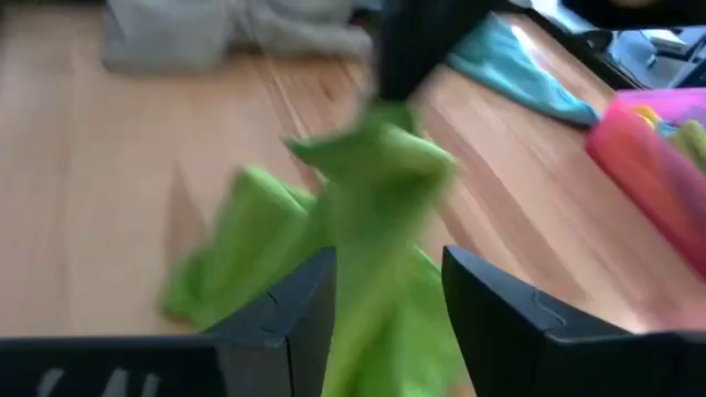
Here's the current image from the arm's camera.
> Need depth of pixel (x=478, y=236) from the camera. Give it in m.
about 0.308 m
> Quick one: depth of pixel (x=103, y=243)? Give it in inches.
about 9.2 in
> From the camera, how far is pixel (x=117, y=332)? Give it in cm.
about 20.5 cm
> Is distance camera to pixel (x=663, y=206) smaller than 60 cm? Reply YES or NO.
YES
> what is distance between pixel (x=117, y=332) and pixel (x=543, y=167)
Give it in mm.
about 406 mm
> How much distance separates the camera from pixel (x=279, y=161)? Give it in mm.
about 312 mm
